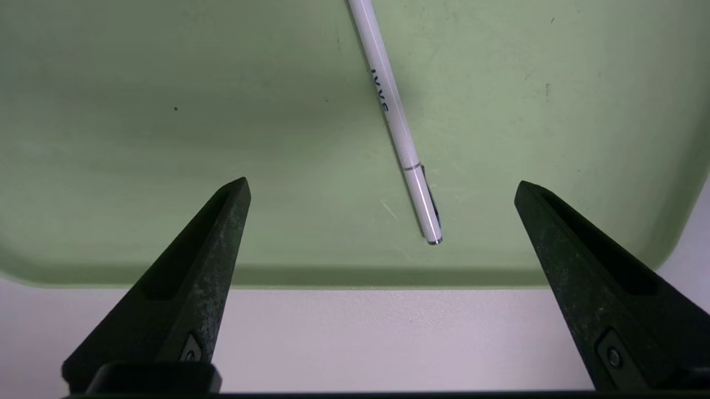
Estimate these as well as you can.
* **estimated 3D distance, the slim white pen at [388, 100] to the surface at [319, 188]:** 5.5 cm
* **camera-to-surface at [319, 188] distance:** 18.3 cm
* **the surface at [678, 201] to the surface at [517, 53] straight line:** 14.8 cm
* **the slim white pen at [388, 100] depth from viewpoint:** 17.2 cm
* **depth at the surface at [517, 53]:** 17.7 cm
